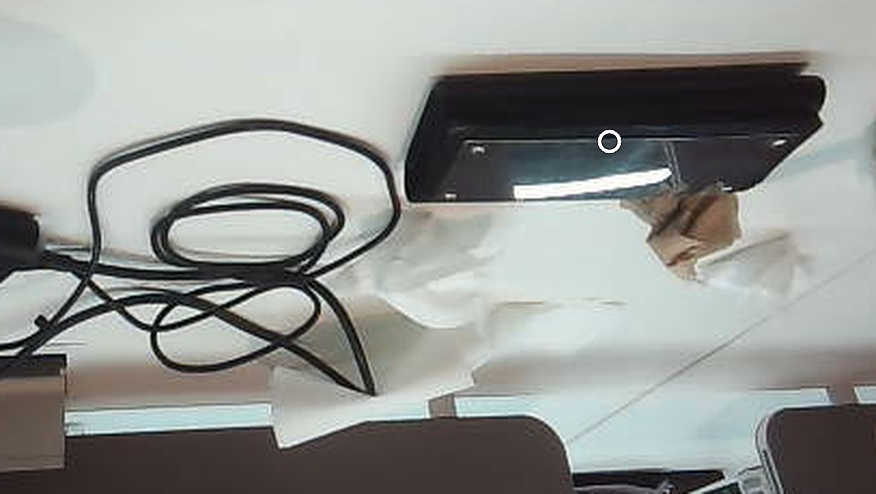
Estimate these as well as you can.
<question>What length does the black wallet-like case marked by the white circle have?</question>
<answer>About 7.2 in.</answer>
